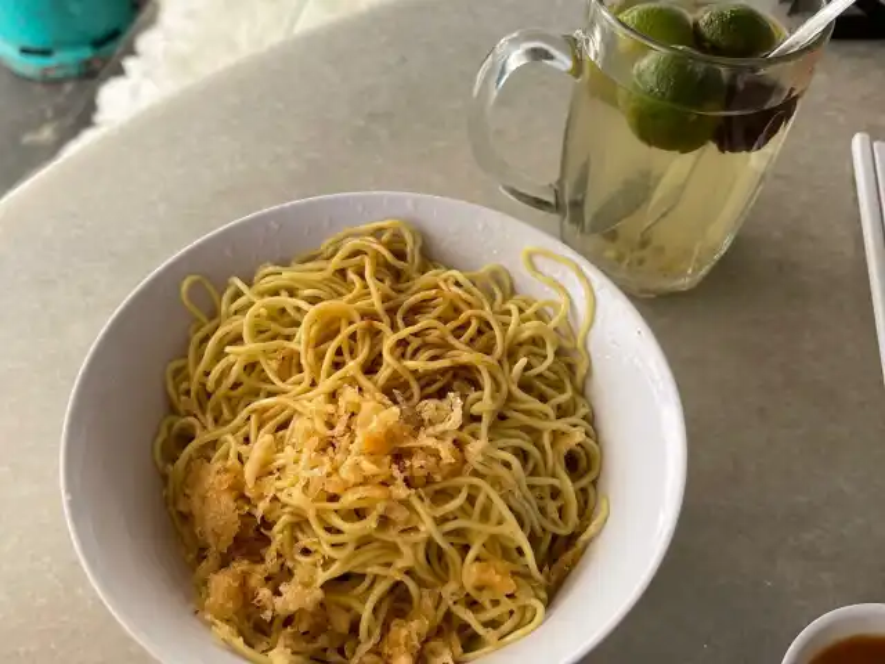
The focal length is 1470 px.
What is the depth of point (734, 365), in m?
0.497
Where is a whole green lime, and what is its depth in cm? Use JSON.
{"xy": [672, 101], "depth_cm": 44.4}
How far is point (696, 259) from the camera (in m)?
0.501
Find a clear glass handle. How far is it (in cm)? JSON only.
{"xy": [488, 93], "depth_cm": 49.0}
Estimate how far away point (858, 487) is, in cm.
47.2
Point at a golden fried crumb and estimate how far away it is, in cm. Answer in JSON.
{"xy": [213, 504], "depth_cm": 42.8}
